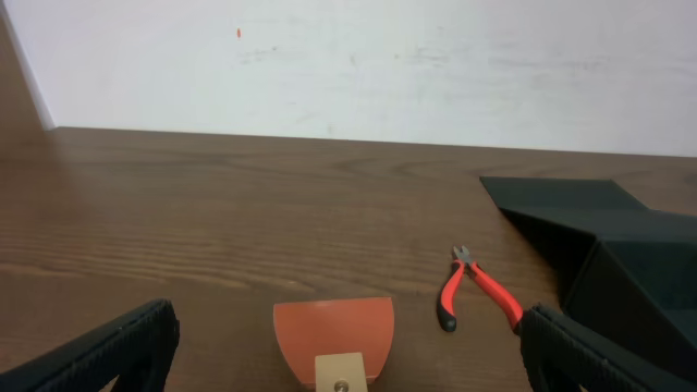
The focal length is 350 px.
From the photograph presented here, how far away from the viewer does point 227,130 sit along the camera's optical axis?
616mm

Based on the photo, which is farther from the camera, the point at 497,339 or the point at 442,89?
the point at 442,89

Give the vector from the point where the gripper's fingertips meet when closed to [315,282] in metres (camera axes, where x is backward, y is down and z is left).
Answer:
(-0.237, 0.047, 0.033)

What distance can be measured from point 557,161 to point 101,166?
0.696 meters

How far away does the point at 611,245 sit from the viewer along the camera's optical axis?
27.5 cm

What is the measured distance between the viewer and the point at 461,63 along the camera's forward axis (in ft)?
1.748

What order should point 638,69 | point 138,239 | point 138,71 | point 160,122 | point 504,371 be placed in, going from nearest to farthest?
1. point 504,371
2. point 138,239
3. point 638,69
4. point 138,71
5. point 160,122

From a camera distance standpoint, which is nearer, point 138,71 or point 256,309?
point 256,309

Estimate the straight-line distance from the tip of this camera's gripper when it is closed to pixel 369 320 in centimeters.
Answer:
19.5

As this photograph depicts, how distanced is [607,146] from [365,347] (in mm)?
562

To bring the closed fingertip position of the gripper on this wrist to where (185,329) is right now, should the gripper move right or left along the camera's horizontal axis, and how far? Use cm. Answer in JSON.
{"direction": "left", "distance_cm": 13.3}

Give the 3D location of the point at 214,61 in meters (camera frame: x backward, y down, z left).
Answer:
(-0.558, -0.215, 0.218)

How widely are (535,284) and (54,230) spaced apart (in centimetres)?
50.9

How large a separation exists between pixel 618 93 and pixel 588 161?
0.110 metres

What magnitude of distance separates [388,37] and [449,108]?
14.7cm

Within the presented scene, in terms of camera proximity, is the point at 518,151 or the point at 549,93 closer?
the point at 549,93

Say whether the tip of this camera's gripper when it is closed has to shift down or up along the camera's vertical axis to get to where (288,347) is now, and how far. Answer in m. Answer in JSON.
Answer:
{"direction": "down", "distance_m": 0.076}

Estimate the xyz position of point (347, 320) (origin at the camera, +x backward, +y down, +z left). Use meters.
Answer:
(-0.279, 0.098, 0.003)

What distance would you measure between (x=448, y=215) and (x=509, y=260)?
0.300 feet

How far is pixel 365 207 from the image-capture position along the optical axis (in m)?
0.440

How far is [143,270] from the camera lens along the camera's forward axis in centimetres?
33.9

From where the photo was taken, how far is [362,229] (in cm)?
40.3

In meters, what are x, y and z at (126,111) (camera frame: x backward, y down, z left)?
(-0.612, -0.149, 0.392)

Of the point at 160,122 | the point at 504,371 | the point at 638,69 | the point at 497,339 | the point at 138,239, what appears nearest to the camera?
the point at 504,371

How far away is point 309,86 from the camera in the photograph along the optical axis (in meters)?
0.567

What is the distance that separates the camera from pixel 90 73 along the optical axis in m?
0.584

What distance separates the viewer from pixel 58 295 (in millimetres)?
309
